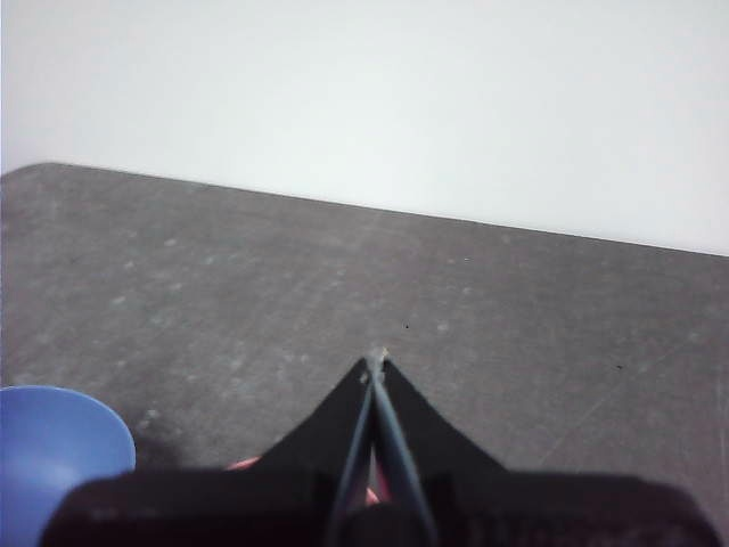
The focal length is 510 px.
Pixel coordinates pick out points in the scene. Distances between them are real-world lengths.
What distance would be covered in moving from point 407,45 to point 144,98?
0.449 metres

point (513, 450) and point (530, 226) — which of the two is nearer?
point (513, 450)

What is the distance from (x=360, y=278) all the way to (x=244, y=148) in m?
0.346

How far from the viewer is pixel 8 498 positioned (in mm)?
375

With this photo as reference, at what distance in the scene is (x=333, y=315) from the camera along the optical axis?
596mm

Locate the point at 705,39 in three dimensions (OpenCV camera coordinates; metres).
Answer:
(0.398, -0.279, 0.614)

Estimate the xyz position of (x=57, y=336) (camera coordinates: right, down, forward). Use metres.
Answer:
(-0.339, 0.070, 0.553)

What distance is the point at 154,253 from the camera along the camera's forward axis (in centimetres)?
69.7

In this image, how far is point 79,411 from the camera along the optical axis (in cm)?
39.8

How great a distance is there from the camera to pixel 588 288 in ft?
2.138

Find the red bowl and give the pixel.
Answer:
(242, 463)

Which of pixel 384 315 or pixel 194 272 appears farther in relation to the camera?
pixel 194 272

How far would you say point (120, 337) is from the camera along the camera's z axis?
1.817ft

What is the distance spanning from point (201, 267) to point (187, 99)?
0.324 metres

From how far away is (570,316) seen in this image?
0.603 metres

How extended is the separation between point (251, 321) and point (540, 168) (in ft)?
1.511

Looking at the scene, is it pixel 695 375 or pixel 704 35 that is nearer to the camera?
pixel 695 375

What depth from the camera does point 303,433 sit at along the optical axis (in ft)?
0.295
